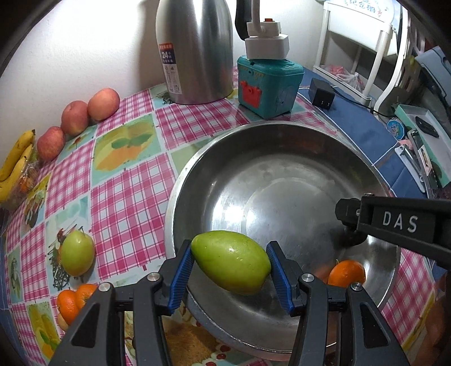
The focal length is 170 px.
Would you say the green mango @ <230, 260> or the checked tablecloth @ <129, 197> is farther from the camera? Tell me briefly. Answer: The checked tablecloth is the more distant one.
Where along the depth axis is the spot at <345, 200>, counting from the camera, in cm? A rough figure will do. Tell me briefly. Answer: Depth: 13 cm.
The green mango @ <230, 260> and the checked tablecloth @ <129, 197>: distance, in cm? A rough figure will do. Tell me briefly. Answer: approx 15 cm
what is distance of the spot at <109, 168> to the camera
Give it in cm. A rough figure will do. Tell me briefly. Answer: 20 cm.
Please estimate how far the spot at <188, 174> lies from the spot at <345, 200>. Give it in cm. A rough figure will do. Tell me briefly. Answer: Close to 14 cm.
i need the depth for the spot at <306, 95>
Give it in cm. A rough figure will do. Tell me briefly. Answer: Depth: 29 cm.
i need the depth for the spot at <142, 66>
Give it in cm. A rough figure will do. Tell me briefly. Answer: 27 cm or so.
What's the z-distance of the spot at <188, 174> from the camera, in cm? A rough figure will do. Tell me briefly. Answer: Around 15 cm.
